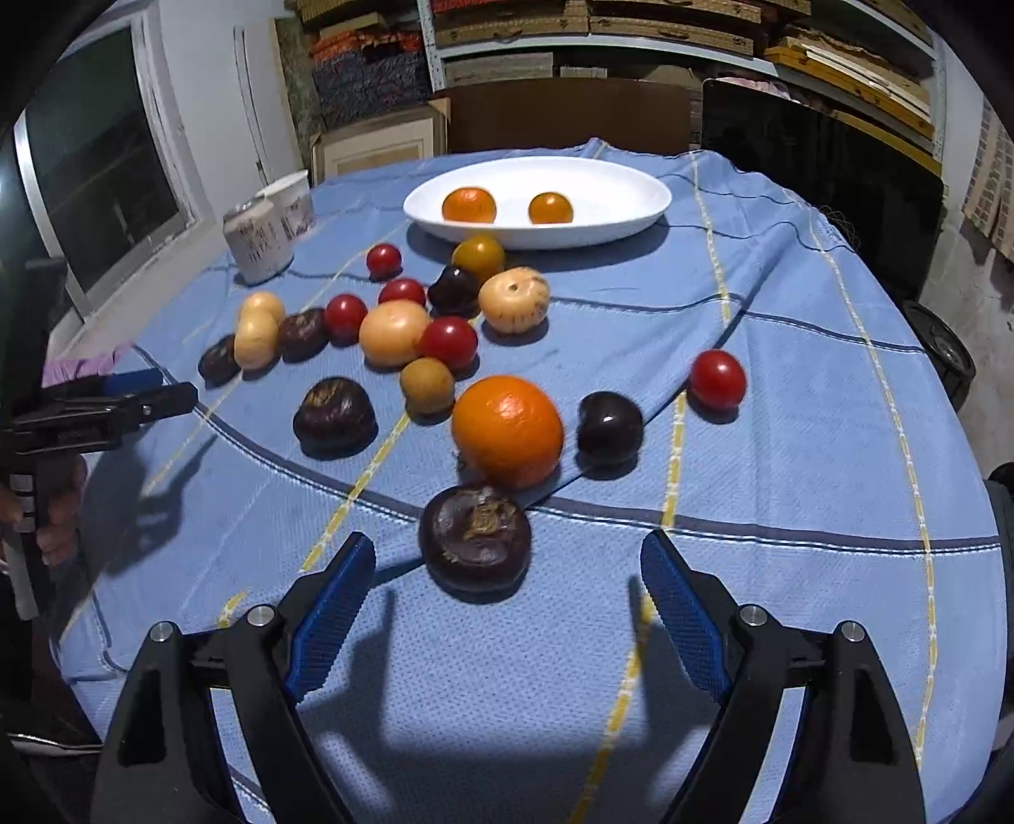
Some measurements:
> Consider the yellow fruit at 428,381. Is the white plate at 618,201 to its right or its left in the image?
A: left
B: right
B
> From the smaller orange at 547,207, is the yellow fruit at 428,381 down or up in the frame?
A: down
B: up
A
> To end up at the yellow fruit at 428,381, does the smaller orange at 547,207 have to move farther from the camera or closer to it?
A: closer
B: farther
A
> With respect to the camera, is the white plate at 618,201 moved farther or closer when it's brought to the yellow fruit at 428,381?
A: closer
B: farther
A
